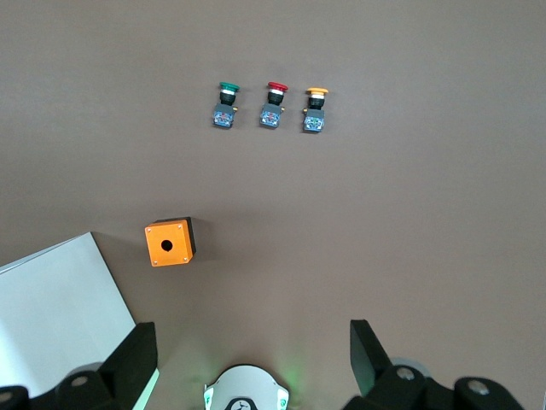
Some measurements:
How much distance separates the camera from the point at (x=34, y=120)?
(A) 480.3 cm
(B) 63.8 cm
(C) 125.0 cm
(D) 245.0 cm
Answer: (B) 63.8 cm
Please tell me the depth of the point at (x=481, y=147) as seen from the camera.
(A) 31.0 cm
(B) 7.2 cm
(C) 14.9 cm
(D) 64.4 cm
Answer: (D) 64.4 cm
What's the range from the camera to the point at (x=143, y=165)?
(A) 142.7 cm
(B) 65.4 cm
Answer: (B) 65.4 cm
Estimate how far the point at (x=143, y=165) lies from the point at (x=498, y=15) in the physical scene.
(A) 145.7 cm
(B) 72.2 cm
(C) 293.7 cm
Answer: (B) 72.2 cm
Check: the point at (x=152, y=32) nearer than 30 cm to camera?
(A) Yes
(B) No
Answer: (B) No
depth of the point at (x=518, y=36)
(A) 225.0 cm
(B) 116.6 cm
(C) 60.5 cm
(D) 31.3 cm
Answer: (C) 60.5 cm
